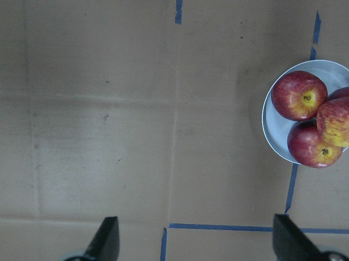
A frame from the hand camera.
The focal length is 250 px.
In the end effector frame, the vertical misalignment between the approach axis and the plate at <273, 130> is 1.1 in up.
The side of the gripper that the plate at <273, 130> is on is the right.
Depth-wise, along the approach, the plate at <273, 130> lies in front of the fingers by 11.8 in.
